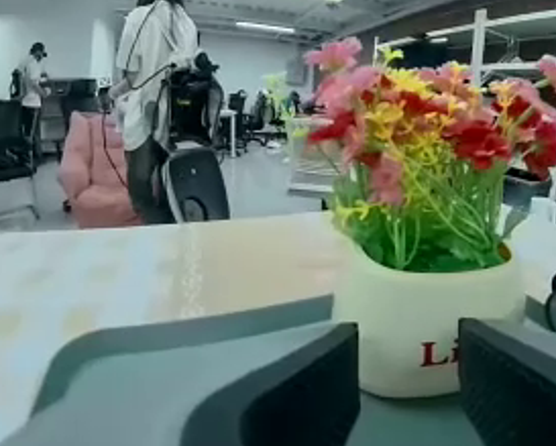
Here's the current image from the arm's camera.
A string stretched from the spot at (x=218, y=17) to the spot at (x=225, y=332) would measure 6.10 metres.
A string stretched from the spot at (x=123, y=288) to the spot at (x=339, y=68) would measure 0.27 metres.
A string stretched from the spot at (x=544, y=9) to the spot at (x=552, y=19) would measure 0.76 metres.
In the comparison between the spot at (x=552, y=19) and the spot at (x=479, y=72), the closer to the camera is the spot at (x=552, y=19).
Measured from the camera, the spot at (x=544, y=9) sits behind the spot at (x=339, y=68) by 1.55 metres.
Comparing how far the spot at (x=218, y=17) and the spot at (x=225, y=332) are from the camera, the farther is the spot at (x=218, y=17).
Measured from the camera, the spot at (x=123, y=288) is 0.29 metres away.
